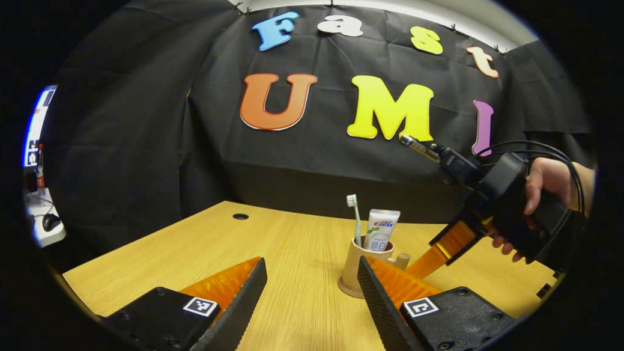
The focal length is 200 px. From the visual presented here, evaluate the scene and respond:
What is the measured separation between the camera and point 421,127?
0.632 meters

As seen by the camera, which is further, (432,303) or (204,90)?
(204,90)

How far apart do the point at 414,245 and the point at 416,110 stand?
0.553 metres

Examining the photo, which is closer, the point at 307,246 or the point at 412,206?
the point at 307,246

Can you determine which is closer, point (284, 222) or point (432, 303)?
point (432, 303)

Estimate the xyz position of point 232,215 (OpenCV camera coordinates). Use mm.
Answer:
(-239, 133, 526)

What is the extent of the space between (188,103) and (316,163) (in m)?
0.612

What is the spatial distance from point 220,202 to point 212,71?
63.0 centimetres

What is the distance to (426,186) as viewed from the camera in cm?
63.8

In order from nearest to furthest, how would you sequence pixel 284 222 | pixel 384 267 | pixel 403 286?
pixel 403 286, pixel 384 267, pixel 284 222

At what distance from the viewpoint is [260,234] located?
0.433 meters

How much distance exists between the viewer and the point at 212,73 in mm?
628

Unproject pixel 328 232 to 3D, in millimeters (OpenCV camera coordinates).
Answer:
(44, 177, 499)

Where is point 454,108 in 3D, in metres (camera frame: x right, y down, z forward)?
(0.602, -0.334, 0.607)

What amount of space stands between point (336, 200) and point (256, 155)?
33.5 cm

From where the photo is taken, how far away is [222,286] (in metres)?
0.088

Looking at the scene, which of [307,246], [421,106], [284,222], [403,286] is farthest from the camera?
[421,106]

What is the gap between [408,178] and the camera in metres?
0.639

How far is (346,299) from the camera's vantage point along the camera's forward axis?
23.5 centimetres

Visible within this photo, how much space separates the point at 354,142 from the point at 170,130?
0.705m

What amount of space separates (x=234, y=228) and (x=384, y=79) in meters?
0.783

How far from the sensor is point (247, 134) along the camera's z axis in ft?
2.177

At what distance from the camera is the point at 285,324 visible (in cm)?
17.0
